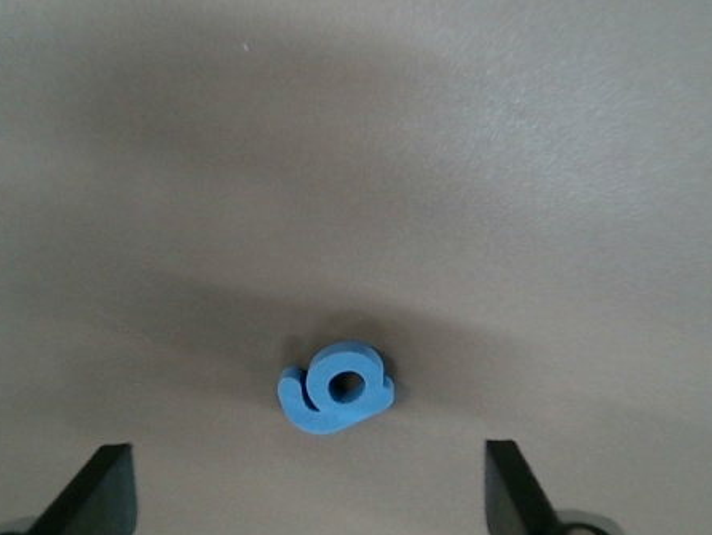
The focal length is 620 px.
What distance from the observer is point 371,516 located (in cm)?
21.1

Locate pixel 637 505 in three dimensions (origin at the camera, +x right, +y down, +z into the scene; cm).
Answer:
(9.3, 7.9, 20.9)

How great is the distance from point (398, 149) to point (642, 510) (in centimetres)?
14.5

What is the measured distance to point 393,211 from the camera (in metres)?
0.184

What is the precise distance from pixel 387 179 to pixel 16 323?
125 millimetres

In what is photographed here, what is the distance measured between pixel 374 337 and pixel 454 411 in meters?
0.036

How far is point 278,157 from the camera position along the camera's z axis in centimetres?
18.0

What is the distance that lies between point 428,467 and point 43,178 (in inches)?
5.93

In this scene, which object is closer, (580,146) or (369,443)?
(580,146)

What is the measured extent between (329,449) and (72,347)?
8.8cm

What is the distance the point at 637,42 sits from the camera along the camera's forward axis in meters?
0.170

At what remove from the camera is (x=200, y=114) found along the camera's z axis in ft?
0.580

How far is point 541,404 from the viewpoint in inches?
7.86

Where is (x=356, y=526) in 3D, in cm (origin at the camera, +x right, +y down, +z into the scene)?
(0.0, 8.7, 21.2)

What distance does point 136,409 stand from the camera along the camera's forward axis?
201 millimetres

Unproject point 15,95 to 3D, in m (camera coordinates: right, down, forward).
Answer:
(-0.100, -0.050, 0.176)

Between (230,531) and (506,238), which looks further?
(230,531)

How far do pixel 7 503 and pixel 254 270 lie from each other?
4.71 inches

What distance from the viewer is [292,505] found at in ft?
0.688

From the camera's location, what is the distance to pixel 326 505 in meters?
0.210
